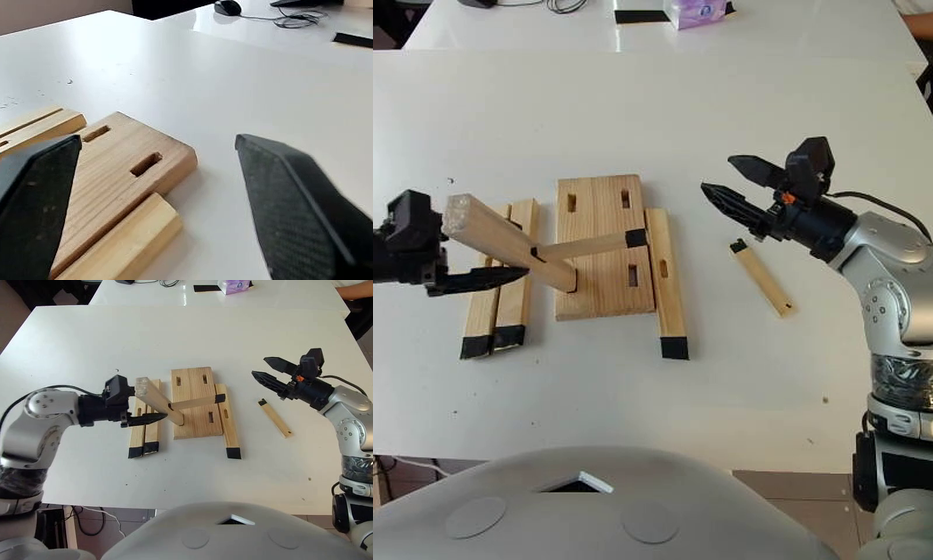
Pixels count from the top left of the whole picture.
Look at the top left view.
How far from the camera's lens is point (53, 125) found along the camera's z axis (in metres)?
0.338

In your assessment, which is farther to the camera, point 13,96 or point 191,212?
point 13,96

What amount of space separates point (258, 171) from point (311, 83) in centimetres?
40.9

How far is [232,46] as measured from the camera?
59.3 cm

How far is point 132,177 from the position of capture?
0.850ft

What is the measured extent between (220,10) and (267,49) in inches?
13.45

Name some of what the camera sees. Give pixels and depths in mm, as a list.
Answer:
- mouse (226,6): 811 mm

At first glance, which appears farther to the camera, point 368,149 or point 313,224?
point 368,149

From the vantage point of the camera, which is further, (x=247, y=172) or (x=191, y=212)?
(x=191, y=212)

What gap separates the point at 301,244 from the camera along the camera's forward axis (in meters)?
0.067

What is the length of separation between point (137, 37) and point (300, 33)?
0.392m

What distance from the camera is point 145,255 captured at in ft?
0.689

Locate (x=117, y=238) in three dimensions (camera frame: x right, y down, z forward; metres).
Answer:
(-0.054, 0.076, 0.210)

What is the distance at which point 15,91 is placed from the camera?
0.459m

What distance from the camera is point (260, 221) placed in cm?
8.9

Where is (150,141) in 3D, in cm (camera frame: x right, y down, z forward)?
(-4.1, 0.1, 30.2)

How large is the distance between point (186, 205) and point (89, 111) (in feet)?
0.744

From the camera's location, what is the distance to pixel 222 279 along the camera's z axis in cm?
20.9
